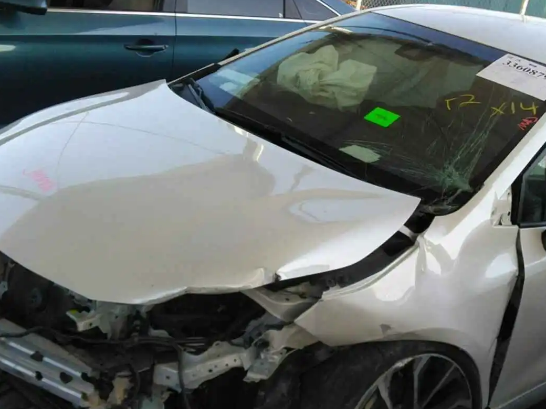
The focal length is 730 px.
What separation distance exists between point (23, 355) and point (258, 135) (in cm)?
121

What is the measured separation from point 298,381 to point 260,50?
1.96 m

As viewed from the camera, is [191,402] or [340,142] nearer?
[191,402]

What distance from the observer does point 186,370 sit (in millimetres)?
2067

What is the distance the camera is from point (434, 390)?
7.95 ft

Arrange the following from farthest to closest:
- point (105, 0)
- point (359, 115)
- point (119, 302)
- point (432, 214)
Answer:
point (105, 0) → point (359, 115) → point (432, 214) → point (119, 302)

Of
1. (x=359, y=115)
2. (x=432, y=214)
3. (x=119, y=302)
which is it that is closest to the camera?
(x=119, y=302)

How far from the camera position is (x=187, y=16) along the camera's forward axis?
5185mm

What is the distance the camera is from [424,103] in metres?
2.93

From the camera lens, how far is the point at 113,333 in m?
2.16

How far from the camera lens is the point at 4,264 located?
246 centimetres

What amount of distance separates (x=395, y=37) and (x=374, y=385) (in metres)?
1.76

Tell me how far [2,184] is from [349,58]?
162cm

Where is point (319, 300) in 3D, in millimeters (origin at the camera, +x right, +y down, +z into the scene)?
(136, 281, 2117)

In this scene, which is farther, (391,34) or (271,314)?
(391,34)

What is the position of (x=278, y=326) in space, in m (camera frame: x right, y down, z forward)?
(0.02, 0.36, 2.15)

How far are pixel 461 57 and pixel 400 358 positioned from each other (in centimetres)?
143

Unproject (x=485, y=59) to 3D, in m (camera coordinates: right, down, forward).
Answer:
(0.89, -0.61, 3.02)

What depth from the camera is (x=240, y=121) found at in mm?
2999

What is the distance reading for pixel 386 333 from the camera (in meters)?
2.21

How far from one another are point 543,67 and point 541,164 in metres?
0.52

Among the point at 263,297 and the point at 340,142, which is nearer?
the point at 263,297

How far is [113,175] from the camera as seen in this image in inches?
98.3
